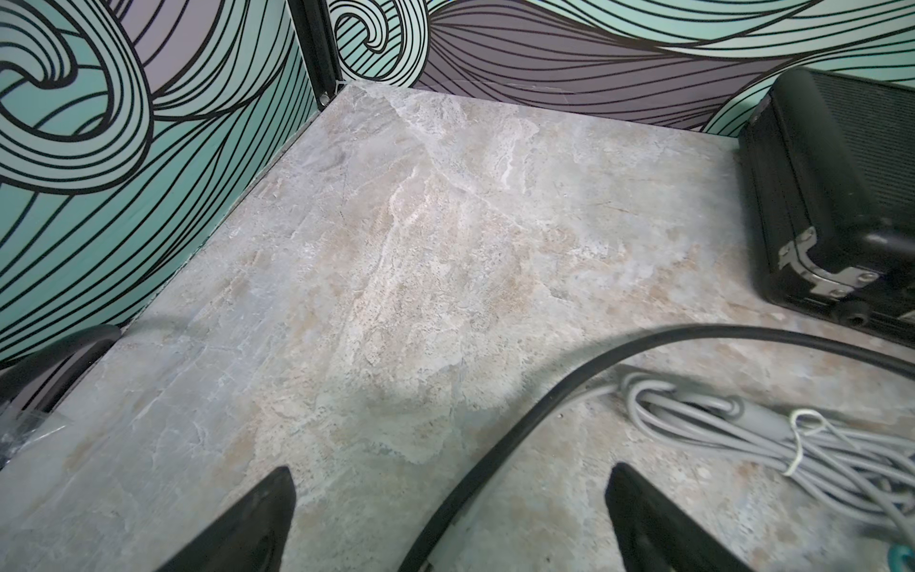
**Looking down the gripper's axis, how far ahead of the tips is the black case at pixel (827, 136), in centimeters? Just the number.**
15.9

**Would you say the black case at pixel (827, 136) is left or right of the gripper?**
right

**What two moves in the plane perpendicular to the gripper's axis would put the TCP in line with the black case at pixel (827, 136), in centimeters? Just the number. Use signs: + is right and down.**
23.7, -7.9

